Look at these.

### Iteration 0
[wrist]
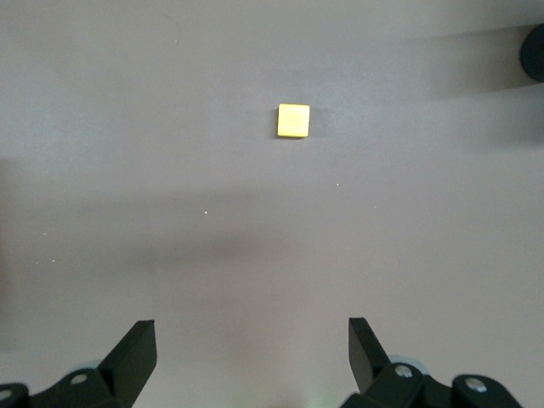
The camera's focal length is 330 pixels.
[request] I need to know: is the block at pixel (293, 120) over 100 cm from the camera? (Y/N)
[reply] N
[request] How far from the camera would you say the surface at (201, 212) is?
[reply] About 60.9 cm
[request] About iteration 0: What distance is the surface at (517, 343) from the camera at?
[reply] About 64.8 cm
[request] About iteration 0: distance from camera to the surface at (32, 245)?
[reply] About 62.4 cm

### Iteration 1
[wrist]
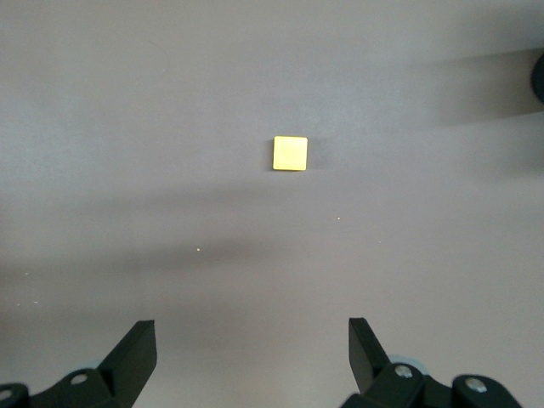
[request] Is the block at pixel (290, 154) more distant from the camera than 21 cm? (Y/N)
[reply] Y
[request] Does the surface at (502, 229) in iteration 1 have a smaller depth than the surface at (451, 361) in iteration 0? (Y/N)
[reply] Y

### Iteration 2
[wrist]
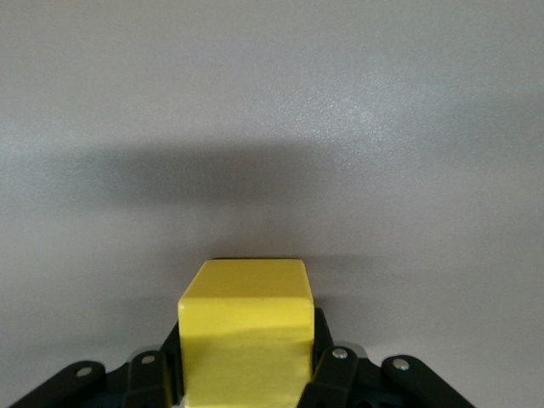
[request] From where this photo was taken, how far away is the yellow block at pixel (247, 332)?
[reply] About 12.2 cm
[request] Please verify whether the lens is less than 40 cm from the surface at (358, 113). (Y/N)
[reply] Y
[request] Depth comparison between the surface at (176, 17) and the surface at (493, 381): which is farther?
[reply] The surface at (493, 381)
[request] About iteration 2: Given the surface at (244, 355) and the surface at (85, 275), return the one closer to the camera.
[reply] The surface at (244, 355)

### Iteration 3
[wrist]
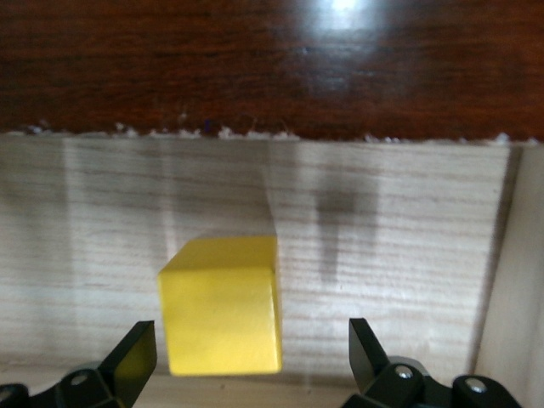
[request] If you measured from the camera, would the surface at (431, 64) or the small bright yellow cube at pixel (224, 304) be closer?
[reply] The surface at (431, 64)
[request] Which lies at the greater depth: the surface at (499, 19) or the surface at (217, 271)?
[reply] The surface at (217, 271)
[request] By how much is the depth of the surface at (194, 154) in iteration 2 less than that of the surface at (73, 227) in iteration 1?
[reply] 40.9 cm
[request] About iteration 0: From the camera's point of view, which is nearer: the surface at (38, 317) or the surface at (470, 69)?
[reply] The surface at (470, 69)
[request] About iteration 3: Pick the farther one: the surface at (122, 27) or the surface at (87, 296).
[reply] The surface at (87, 296)
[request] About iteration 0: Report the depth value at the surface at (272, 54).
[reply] About 55.6 cm
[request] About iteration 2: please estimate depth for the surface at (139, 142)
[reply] About 15.5 cm
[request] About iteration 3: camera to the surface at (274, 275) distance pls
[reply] About 12.8 cm
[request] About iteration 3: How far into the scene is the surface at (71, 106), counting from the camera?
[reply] About 8.8 cm
